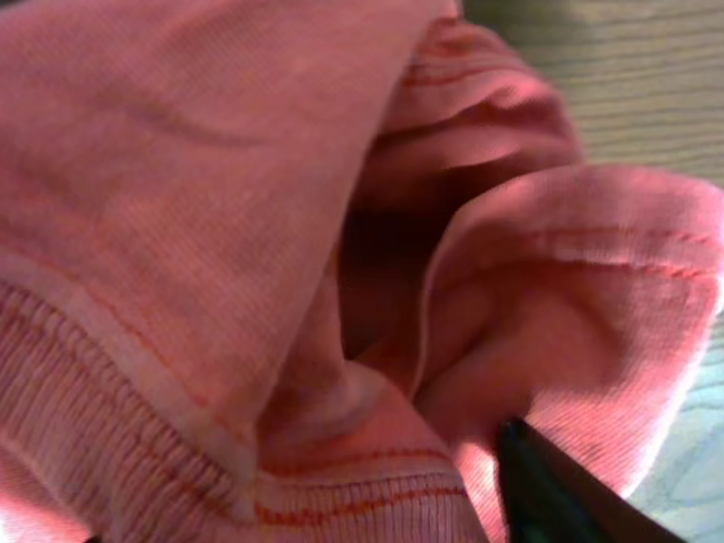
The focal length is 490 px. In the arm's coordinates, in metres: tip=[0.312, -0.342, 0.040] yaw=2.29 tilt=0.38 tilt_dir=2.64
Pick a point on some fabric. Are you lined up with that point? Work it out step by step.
Fabric: pixel (275, 255)
Where the gripper would land: (376, 445)
Error right in the image ≈ -0.018 m
Error up in the image ≈ 0.043 m
Image right, in the arm's axes = (cos(yaw), sin(yaw)) = (cos(2.29), sin(2.29)) = (-0.659, 0.752)
Image up, in the arm's axes = (-sin(yaw), cos(yaw)) = (-0.752, -0.659)
Move = error right × image right + error up × image up = -0.018 × (-0.659, 0.752) + 0.043 × (-0.752, -0.659) = (-0.020, -0.042) m
New position = tip + move = (0.312, -0.342) + (-0.020, -0.042) = (0.292, -0.384) m
Distance to move = √((-0.020)² + (-0.042)²) = 0.047 m
Lined up (within 0.02 m)? 0.047 ≥ 0.02, so no
